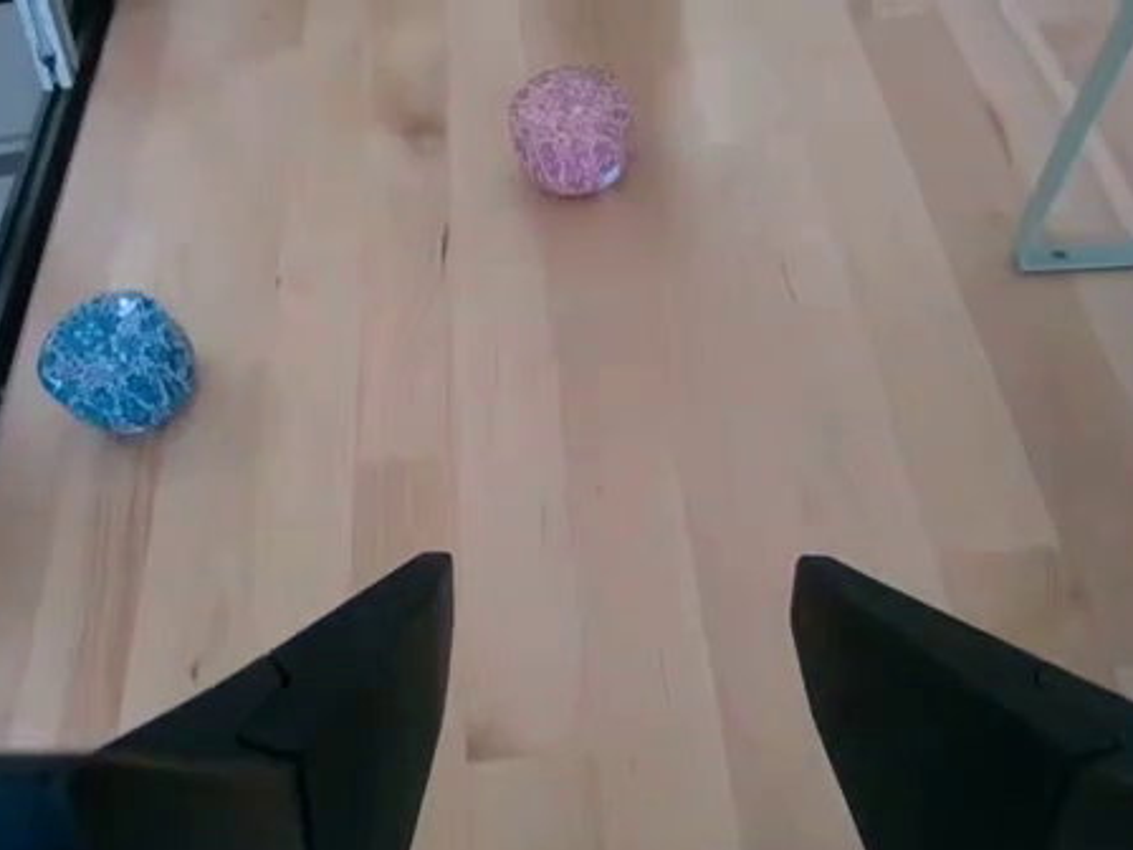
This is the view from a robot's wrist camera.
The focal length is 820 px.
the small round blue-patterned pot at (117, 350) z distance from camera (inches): 14
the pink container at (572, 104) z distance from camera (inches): 16
